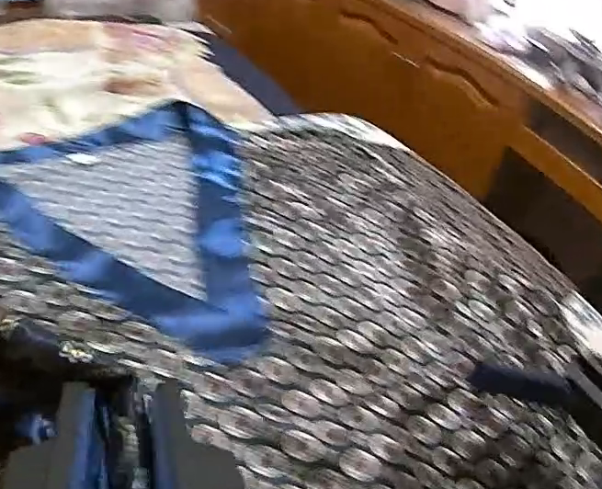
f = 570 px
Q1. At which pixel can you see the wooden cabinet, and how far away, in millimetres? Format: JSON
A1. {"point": [408, 73], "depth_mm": 1633}

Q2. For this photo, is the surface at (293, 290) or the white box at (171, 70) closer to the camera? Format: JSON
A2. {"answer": null}

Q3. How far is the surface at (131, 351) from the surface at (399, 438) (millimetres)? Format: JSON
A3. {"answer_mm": 147}

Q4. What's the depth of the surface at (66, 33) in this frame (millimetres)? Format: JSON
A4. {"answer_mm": 1304}

